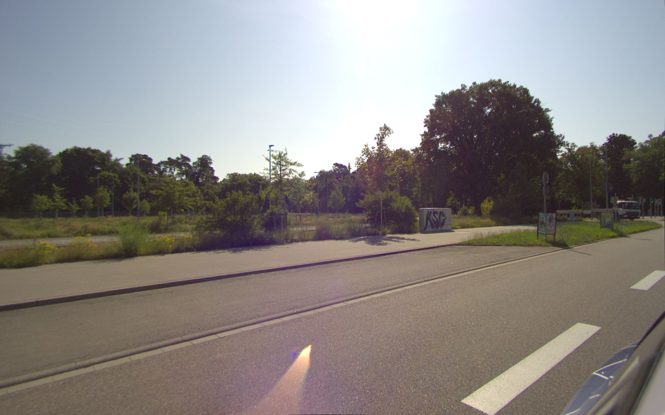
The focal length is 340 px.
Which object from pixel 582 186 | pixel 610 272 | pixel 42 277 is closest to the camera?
pixel 42 277

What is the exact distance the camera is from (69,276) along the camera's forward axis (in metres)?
7.38

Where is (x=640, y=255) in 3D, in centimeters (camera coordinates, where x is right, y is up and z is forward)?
(988, -159, 1088)

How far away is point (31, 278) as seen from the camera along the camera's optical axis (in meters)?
7.23

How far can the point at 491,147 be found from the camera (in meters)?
52.2

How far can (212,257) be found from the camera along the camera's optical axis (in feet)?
33.3

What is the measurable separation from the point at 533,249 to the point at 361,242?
6275 millimetres

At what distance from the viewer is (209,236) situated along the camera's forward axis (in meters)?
12.7

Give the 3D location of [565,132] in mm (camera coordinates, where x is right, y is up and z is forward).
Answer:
(33632, 9647, 48634)

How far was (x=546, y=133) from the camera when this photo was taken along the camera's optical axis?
146 ft

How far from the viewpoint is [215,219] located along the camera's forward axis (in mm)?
14144

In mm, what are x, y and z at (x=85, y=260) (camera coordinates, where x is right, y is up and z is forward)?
(-7009, -1582, 9933)

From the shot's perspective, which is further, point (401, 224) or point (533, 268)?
point (401, 224)

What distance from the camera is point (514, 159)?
4802 centimetres

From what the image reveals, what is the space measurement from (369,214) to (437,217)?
4.29 m

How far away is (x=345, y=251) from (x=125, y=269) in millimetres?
6293

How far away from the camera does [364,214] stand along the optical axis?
75.6 feet

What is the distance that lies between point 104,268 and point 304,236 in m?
8.10

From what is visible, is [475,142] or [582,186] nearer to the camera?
[475,142]

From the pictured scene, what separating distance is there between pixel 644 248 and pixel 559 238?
9.42 feet

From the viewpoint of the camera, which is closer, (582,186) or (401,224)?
(401,224)

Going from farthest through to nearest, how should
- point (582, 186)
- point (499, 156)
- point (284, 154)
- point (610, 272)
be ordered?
point (582, 186) > point (499, 156) > point (284, 154) > point (610, 272)

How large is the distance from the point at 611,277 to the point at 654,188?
10054 centimetres
